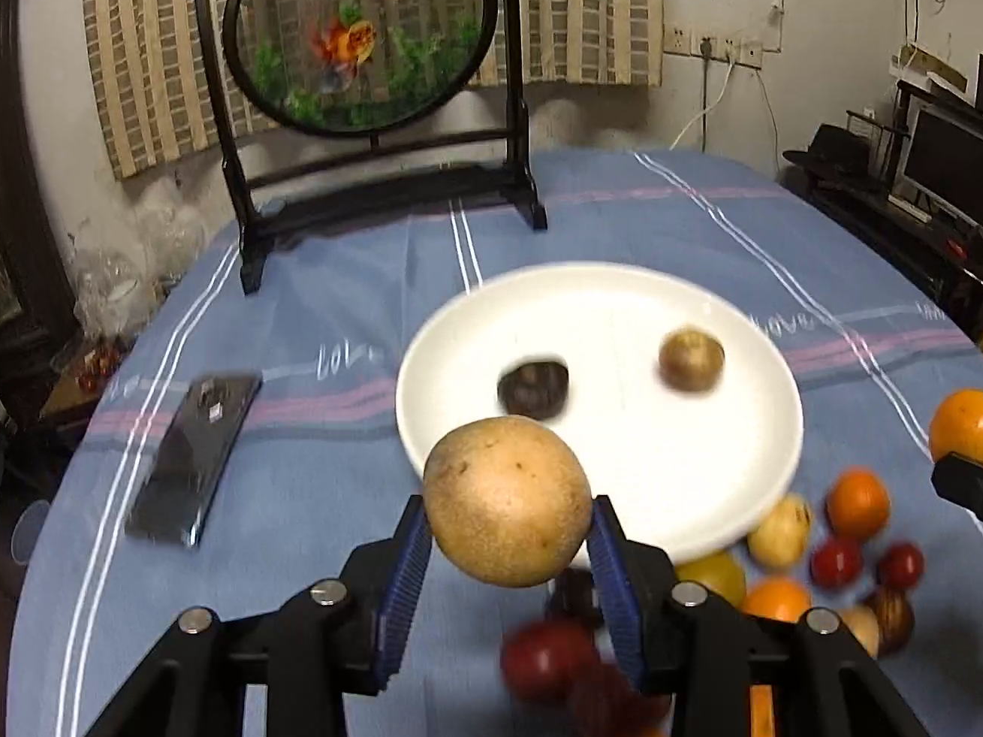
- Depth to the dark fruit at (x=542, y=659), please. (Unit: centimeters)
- 15.7 centimeters
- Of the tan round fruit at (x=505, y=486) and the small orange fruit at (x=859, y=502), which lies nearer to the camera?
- The tan round fruit
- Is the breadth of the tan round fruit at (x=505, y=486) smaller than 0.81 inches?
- No
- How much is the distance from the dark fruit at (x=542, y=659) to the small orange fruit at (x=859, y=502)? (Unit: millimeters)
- 191 millimeters
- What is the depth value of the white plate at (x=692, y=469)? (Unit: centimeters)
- 25.4 centimeters
